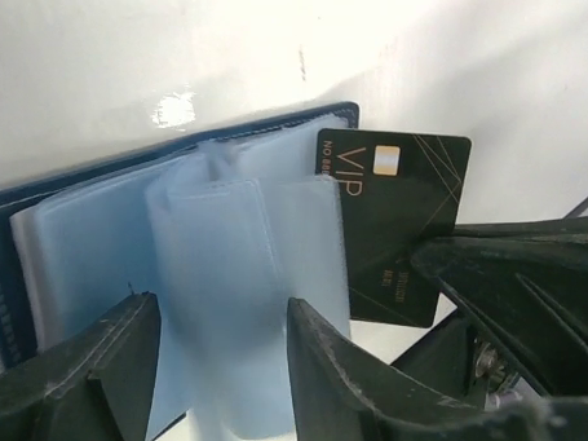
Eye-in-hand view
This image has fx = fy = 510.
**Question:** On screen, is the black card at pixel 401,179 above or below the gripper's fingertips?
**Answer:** above

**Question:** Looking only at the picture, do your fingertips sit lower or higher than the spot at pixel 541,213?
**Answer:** lower

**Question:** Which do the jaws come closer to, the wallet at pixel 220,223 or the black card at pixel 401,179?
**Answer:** the wallet

